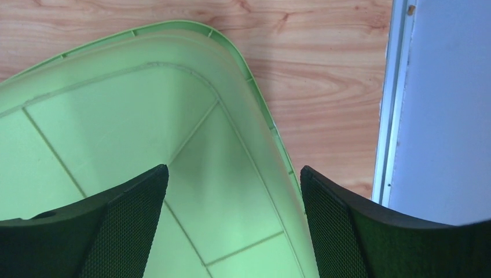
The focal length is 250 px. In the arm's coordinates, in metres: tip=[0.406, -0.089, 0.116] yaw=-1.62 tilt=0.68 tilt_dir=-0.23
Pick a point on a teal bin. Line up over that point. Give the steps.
Teal bin: at (145, 99)
Spot straight below the gripper: (232, 168)
Gap right in the image ≈ -0.048 m
Gap up in the image ≈ 0.042 m
Image right, in the arm's axes = (cos(yaw), sin(yaw)) = (cos(-1.62), sin(-1.62)) = (-0.049, -0.999)
Image up, in the arm's axes = (-sin(yaw), cos(yaw)) = (0.999, -0.049)
Move = gap right × image right + gap up × image up = -0.048 × (-0.049, -0.999) + 0.042 × (0.999, -0.049) = (0.044, 0.046) m
New position = tip + move = (0.406, -0.089) + (0.044, 0.046) = (0.450, -0.043) m
Distance to move = √(0.044² + 0.046²) = 0.064 m
Lined up already (within 0.02 m)? 0.064 ≥ 0.02, so no
